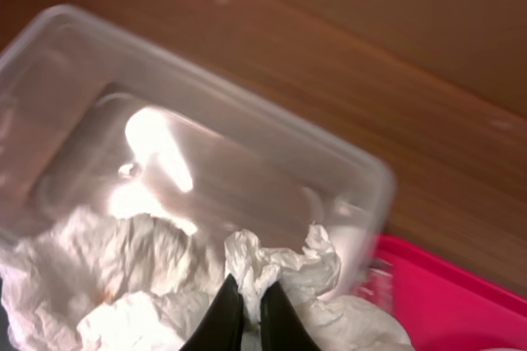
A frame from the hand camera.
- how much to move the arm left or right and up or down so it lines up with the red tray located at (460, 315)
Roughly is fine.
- 21 cm right; 19 cm down
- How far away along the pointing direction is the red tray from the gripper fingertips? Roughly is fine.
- 15 cm
